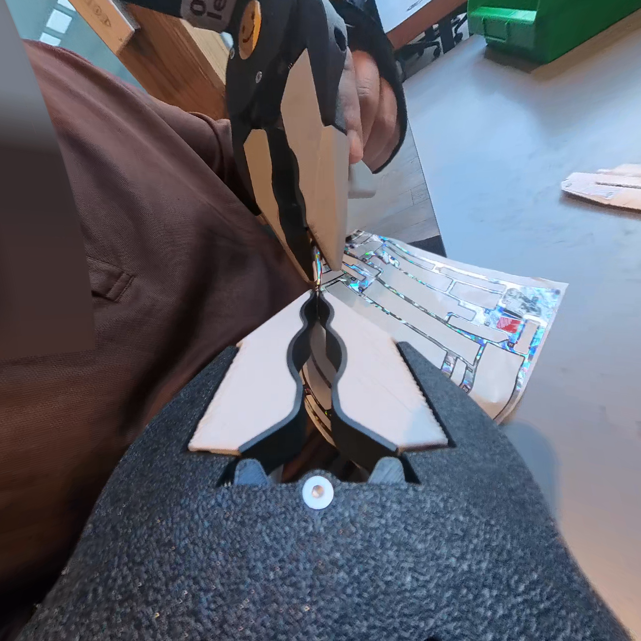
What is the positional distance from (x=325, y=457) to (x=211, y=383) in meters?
0.162

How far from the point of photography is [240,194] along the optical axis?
1.220 feet

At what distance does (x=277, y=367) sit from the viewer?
86 mm

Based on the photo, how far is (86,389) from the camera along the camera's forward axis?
174mm

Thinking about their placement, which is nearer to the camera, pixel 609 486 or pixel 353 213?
pixel 609 486

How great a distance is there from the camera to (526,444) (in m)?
0.146

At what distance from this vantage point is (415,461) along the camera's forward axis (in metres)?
0.061

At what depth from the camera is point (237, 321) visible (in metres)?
0.257

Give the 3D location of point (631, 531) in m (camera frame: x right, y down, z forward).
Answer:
(0.131, 0.089, 0.113)

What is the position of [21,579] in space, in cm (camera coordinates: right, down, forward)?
(-18.2, 15.8, 16.4)

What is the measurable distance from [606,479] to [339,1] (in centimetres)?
27.9

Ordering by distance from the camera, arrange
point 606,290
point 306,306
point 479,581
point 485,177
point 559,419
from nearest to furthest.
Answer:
point 479,581
point 306,306
point 559,419
point 606,290
point 485,177

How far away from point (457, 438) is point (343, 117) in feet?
0.459

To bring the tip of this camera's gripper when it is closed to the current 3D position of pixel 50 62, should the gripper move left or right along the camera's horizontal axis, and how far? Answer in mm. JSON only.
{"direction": "left", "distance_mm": 239}

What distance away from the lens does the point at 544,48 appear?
12.22 inches

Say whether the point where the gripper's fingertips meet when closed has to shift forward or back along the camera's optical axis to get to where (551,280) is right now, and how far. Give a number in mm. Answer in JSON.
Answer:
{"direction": "forward", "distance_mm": 34}

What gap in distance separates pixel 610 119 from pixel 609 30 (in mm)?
175

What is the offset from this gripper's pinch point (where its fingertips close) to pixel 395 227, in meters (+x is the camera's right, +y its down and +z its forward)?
(0.087, -0.093, 0.156)

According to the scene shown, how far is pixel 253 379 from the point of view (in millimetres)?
82

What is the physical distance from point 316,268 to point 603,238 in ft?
0.656

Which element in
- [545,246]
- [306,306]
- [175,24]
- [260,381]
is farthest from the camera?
[175,24]

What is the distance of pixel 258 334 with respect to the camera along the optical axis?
3.98 inches

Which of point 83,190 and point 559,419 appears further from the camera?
point 83,190

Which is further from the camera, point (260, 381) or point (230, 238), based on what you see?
point (230, 238)

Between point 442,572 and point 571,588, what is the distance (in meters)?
0.022

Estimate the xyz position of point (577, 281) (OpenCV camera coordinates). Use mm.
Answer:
(169, -25, 177)

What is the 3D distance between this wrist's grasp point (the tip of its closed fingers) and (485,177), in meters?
0.247
